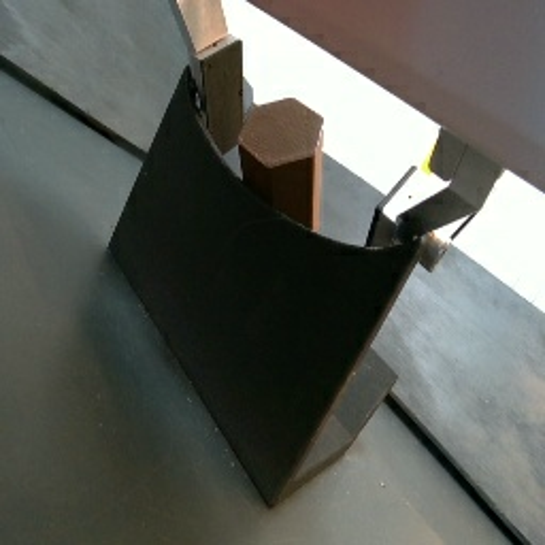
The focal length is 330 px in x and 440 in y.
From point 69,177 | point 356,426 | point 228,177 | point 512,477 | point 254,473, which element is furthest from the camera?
point 512,477

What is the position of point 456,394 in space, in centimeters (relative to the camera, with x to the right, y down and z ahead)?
(17.2, 8.2, 29.9)

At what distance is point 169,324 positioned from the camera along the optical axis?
135mm

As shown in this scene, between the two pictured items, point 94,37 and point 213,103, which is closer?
point 213,103

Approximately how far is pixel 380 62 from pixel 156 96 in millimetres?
389

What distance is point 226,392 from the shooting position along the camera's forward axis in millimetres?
117

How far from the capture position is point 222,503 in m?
0.092

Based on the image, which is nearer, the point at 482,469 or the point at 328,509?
the point at 328,509

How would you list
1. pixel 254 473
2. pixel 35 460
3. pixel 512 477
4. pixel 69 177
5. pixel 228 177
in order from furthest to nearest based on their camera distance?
pixel 512 477 → pixel 69 177 → pixel 228 177 → pixel 254 473 → pixel 35 460

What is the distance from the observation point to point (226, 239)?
12.5cm

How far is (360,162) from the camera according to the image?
59.1cm

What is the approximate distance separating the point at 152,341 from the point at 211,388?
0.028 m

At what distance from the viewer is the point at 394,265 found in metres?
0.094

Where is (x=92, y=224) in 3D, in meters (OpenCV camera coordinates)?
(-0.089, -0.019, 0.169)

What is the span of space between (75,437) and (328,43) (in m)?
0.092

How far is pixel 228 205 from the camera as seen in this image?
126 millimetres

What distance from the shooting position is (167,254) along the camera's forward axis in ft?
0.462

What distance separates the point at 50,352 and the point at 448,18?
0.366 ft

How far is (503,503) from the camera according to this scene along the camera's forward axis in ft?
0.827

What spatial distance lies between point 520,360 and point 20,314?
39.5 cm

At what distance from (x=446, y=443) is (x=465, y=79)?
0.273 metres

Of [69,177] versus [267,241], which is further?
[69,177]

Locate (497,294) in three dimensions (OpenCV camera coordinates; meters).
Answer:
(0.257, 0.017, 0.368)
